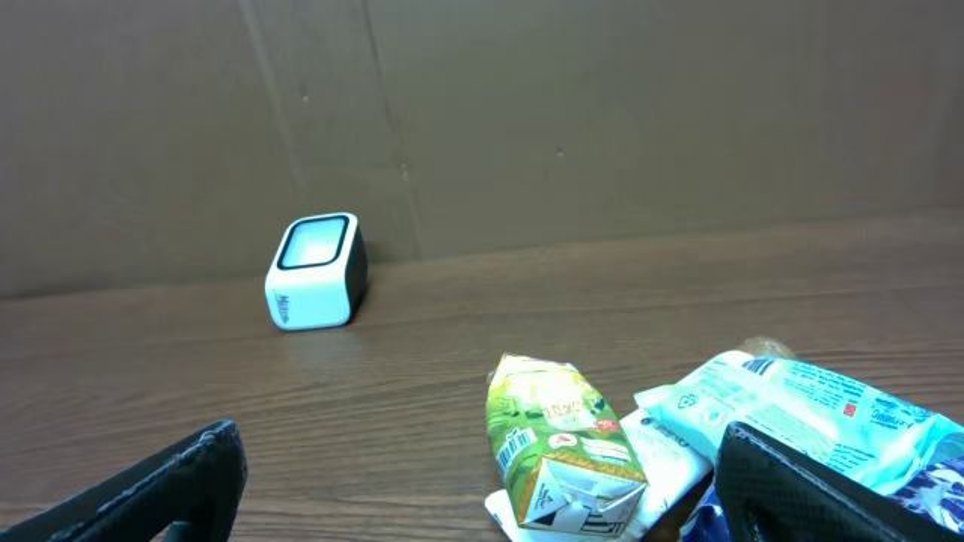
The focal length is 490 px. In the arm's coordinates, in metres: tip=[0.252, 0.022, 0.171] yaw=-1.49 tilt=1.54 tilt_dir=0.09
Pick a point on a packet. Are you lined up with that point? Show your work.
Packet: at (570, 471)
Going straight down, the gripper lands: below the picture
Error right in the picture ≈ 0.026 m
Error up in the picture ≈ 0.093 m
Picture right, in the arm's axes = (cos(yaw), sin(yaw)) = (cos(-1.49), sin(-1.49)) = (0.081, -0.997)
Picture up, in the arm's axes = (-sin(yaw), cos(yaw)) = (0.997, 0.081)
Move = error right * picture right + error up * picture up = 0.026 * (0.081, -0.997) + 0.093 * (0.997, 0.081) = (0.095, -0.018) m
Goal = tip + move = (0.252, 0.022) + (0.095, -0.018) = (0.347, 0.004) m
Distance to move = sqrt(0.095^2 + (-0.018)^2) = 0.097 m
Lined up (within 0.02 m)? 0.097 >= 0.02, so no
